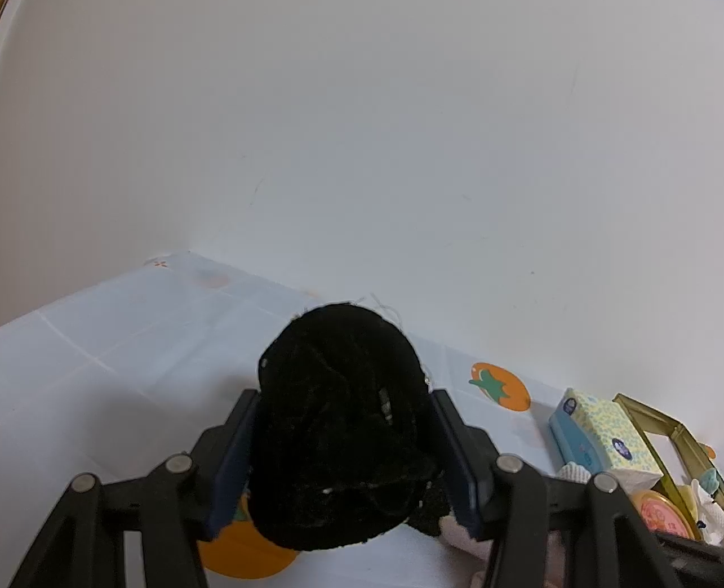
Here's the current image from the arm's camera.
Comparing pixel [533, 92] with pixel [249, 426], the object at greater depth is pixel [533, 92].
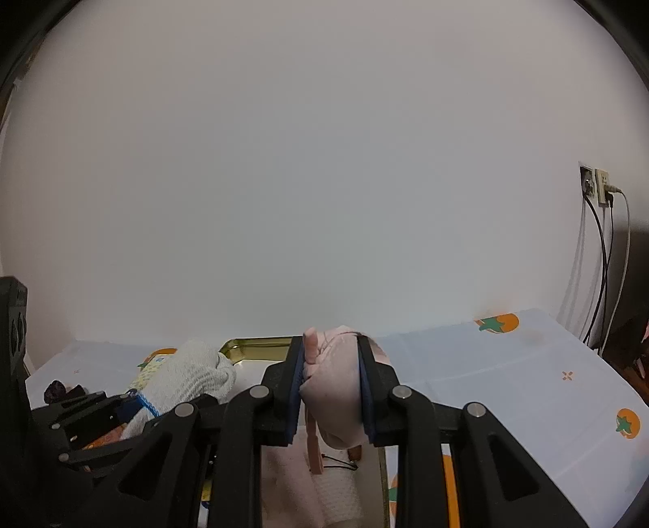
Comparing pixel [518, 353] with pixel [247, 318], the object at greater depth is pixel [247, 318].
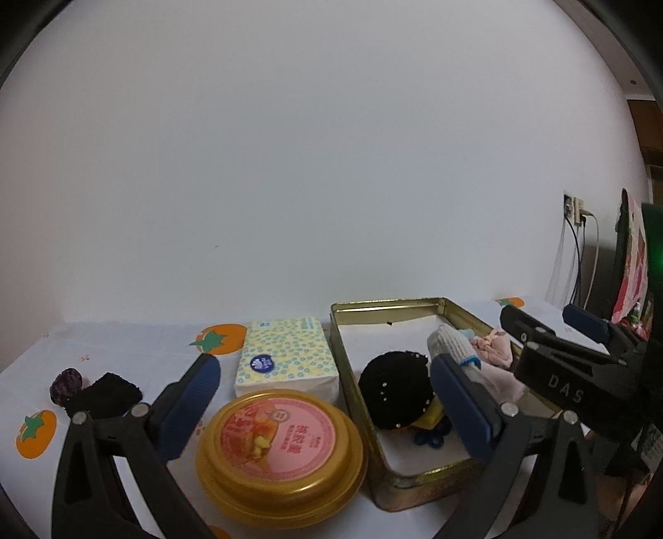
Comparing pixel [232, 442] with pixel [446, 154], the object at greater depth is pixel [446, 154].
